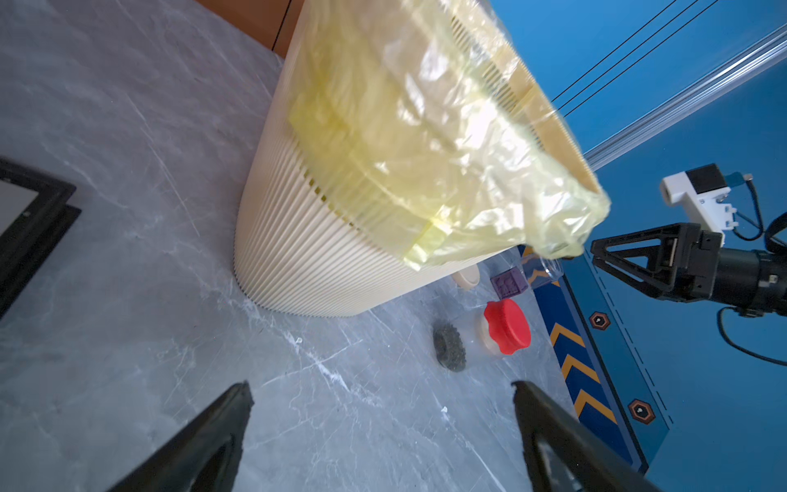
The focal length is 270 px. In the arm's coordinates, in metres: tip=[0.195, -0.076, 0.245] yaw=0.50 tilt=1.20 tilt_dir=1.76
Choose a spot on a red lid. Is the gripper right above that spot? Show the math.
Red lid: pixel (509, 329)
Going straight down, the gripper lands at: (222, 429)
Error right in the image: about 0.282 m
Error up in the image: about 0.106 m
Image right, in the arm's axes = (cos(yaw), sin(yaw)) = (cos(0.50), sin(0.50)) = (0.878, 0.479)
Image up, in the arm's axes = (-sin(yaw), cos(yaw)) = (-0.479, 0.878)
Move = error right * image right + error up * image up = 0.282 * (0.878, 0.479) + 0.106 * (-0.479, 0.878) = (0.197, 0.228) m
Target = tip + move = (0.195, -0.076) + (0.197, 0.228) = (0.392, 0.152) m
Length of the move = sqrt(0.197^2 + 0.228^2) = 0.301 m
Lined up (within 0.02 m)? 0.301 >= 0.02, so no
